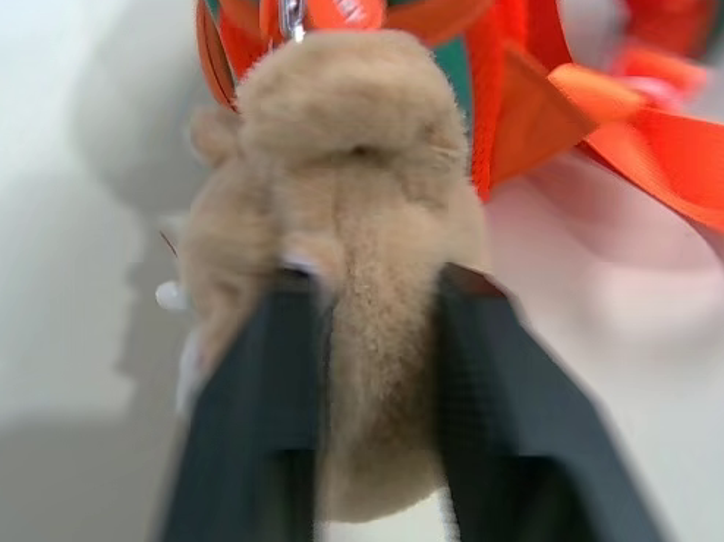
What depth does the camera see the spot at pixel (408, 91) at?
approximately 0.088 m
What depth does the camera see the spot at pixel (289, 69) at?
approximately 0.087 m
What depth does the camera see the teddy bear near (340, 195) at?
approximately 0.089 m
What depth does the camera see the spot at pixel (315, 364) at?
approximately 0.068 m
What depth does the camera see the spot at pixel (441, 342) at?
approximately 0.082 m
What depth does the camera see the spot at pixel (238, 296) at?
approximately 0.095 m
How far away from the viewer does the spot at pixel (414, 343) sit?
approximately 0.085 m
